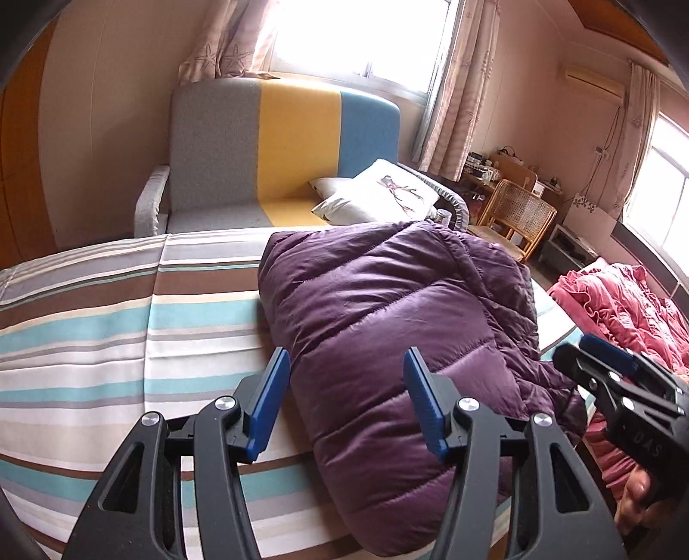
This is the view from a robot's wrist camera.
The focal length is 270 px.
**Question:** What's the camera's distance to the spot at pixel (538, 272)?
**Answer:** 1.769 meters

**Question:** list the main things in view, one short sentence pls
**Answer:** A quilted purple jacket on a striped sheet, a multicolored sofa with pillows, a wooden chair, a red ruffled quilt and black grippers with blue tips are in view.

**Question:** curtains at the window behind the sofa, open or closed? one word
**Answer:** Open

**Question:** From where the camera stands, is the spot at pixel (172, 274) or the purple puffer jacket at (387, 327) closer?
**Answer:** The purple puffer jacket at (387, 327)

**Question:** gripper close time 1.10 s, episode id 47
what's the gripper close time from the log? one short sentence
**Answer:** The gripper close time is 1.10 s.

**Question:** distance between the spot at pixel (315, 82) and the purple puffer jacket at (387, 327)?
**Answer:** 1.212 meters

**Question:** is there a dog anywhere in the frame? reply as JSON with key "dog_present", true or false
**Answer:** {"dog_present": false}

